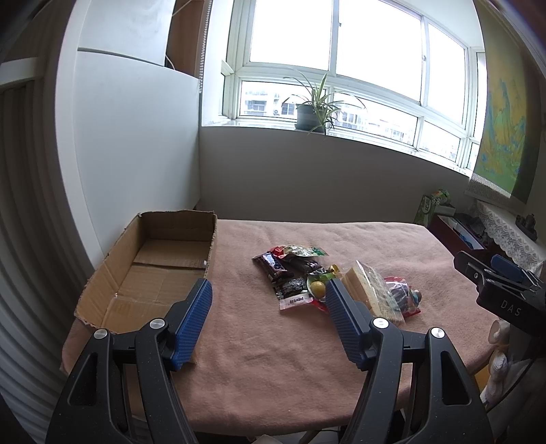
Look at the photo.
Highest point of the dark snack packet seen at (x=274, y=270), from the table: 1.9 centimeters
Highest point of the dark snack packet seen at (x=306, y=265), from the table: 2.4 centimeters
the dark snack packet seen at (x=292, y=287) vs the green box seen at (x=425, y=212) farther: The green box
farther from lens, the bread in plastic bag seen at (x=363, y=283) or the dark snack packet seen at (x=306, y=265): The dark snack packet
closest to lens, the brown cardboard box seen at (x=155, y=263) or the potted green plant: The brown cardboard box
